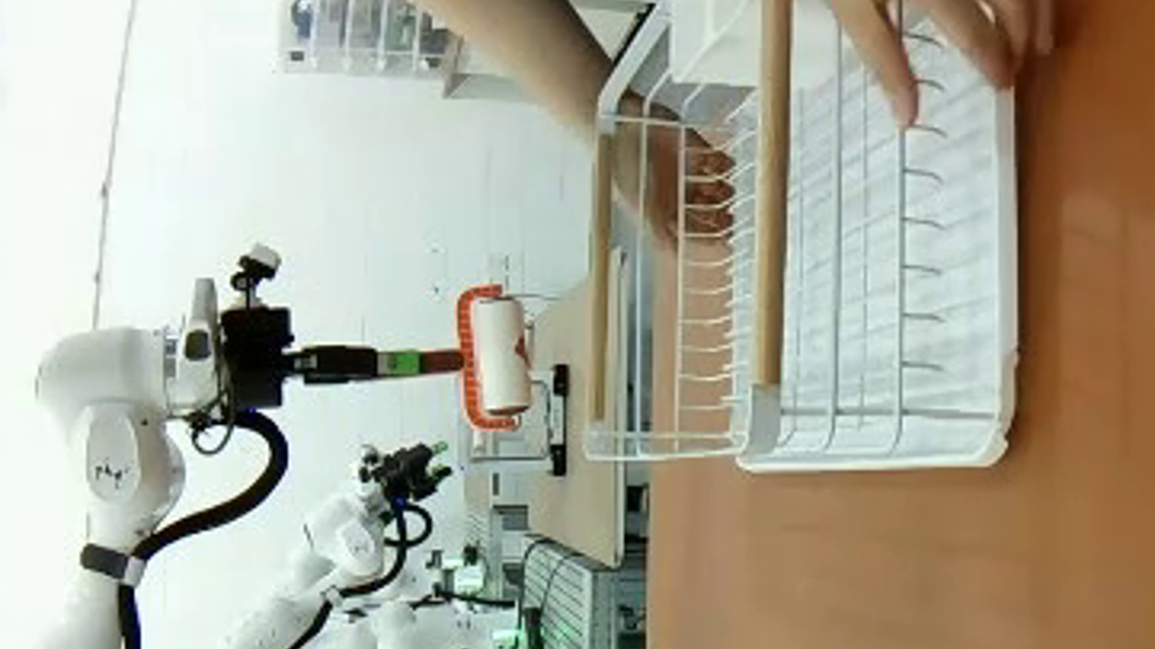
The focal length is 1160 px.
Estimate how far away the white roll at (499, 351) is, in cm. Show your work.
Physical span: about 10.7 cm
Opposite edges: (495, 300), (506, 414)
Span in pixels = sqrt((506 - 495)^2 + (414 - 300)^2) = 115 px
Distance = focal length * physical span / span in pixels = 1160 * 10.7 / 115 = 107.9 cm
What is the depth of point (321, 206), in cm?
302.8
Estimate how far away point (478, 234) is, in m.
3.17
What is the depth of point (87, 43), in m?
2.81
